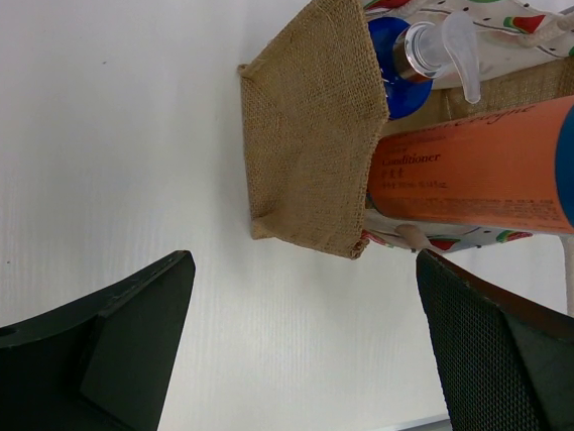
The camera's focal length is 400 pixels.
<question>In three-dimensional space, how far apart are the spot at pixel 555,11 and the spot at pixel 547,69, in centimeters? Digits only.</question>
<answer>27.6</answer>
<question>Tell me how far into the scene the spot at pixel 442,189 sits, measured from the camera. I need it in centimeters. Digits only.</question>
<answer>18.6</answer>
<question>How much farther off is the spot at pixel 50,20 than the spot at pixel 58,369, in centimeters? Digits only.</question>
<answer>19.4</answer>
<question>Let me know the depth of the spot at pixel 180,350. I need it in centimeters. Digits only.</question>
<answer>30.3</answer>
<question>distance from camera to the spot at pixel 17,260, in centimeters? Digits only.</question>
<answer>26.2</answer>
<question>Say the depth of the spot at pixel 555,11. I need it in centimeters. Digits only.</question>
<answer>47.2</answer>
<question>At what distance from the camera does the spot at pixel 547,69 appear, in centimeters? Digits only.</question>
<answer>28.3</answer>
<question>What is the direct line distance between the spot at pixel 442,189 and the spot at pixel 180,350, in centimeters? Digits only.</question>
<answer>22.6</answer>
